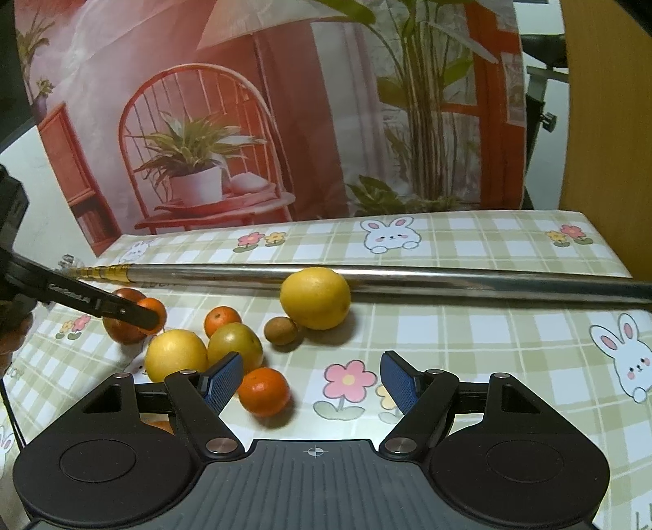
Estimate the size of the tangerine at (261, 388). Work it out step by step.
Physical size ≈ 3.6 cm
Edges: (251, 371), (277, 414)
Size in the image = √((277 - 251)² + (414 - 371)²) = 50 px
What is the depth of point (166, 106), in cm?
51.1
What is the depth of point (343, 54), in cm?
41.7
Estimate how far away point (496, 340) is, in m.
0.22
